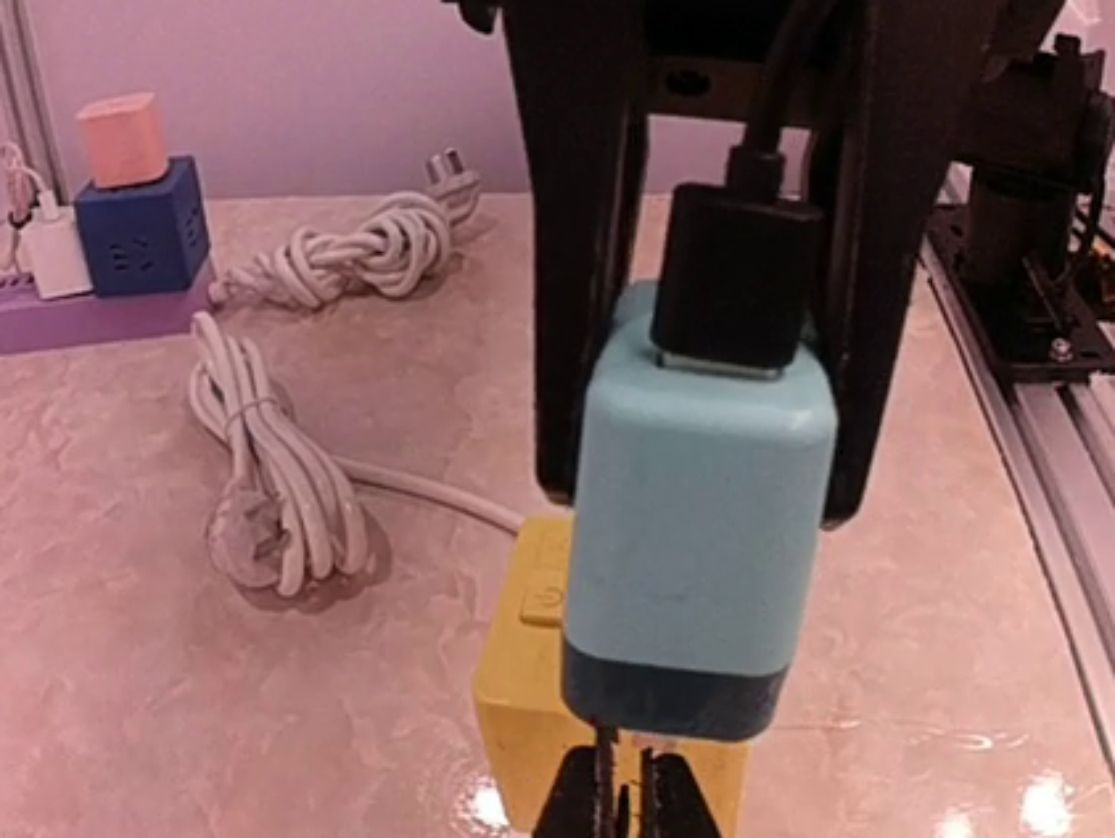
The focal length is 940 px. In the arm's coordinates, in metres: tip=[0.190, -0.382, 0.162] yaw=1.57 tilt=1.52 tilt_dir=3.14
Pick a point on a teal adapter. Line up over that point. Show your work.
Teal adapter: at (696, 503)
Spot straight below the gripper: below the picture
Offset right in the picture ≈ 0.008 m
Offset up in the picture ≈ 0.012 m
Picture right, in the arm's axes = (cos(yaw), sin(yaw)) = (cos(1.57), sin(1.57)) = (0.001, 1.000)
Picture up, in the arm's axes = (-sin(yaw), cos(yaw)) = (-1.000, 0.001)
Move = offset right × picture right + offset up × picture up = 0.008 × (0.001, 1.000) + 0.012 × (-1.000, 0.001) = (-0.012, 0.008) m
New position = tip + move = (0.190, -0.382) + (-0.012, 0.008) = (0.178, -0.374) m
Distance to move = √((-0.012)² + 0.008²) = 0.014 m
Already lined up (within 0.02 m)? 0.014 < 0.02, so yes
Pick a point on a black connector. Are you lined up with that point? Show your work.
Black connector: at (733, 278)
Spot straight below the gripper: below the picture
Offset right in the picture ≈ 0.013 m
Offset up in the picture ≈ 0.024 m
Picture right, in the arm's axes = (cos(yaw), sin(yaw)) = (cos(1.57), sin(1.57)) = (0.001, 1.000)
Picture up, in the arm's axes = (-sin(yaw), cos(yaw)) = (-1.000, 0.001)
Move = offset right × picture right + offset up × picture up = 0.013 × (0.001, 1.000) + 0.024 × (-1.000, 0.001) = (-0.024, 0.013) m
New position = tip + move = (0.190, -0.382) + (-0.024, 0.013) = (0.166, -0.369) m
Distance to move = √((-0.024)² + 0.013²) = 0.027 m
Lined up (within 0.02 m)? 0.027 ≥ 0.02, so no
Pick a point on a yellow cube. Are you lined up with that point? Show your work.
Yellow cube: at (519, 675)
Spot straight below the gripper: below the picture
Offset right in the picture ≈ -0.024 m
Offset up in the picture ≈ 0.069 m
Picture right, in the arm's axes = (cos(yaw), sin(yaw)) = (cos(1.57), sin(1.57)) = (0.001, 1.000)
Picture up, in the arm's axes = (-sin(yaw), cos(yaw)) = (-1.000, 0.001)
Move = offset right × picture right + offset up × picture up = -0.024 × (0.001, 1.000) + 0.069 × (-1.000, 0.001) = (-0.069, -0.024) m
New position = tip + move = (0.190, -0.382) + (-0.069, -0.024) = (0.121, -0.406) m
Distance to move = √((-0.069)² + (-0.024)²) = 0.073 m
Lined up (within 0.02 m)? 0.073 ≥ 0.02, so no
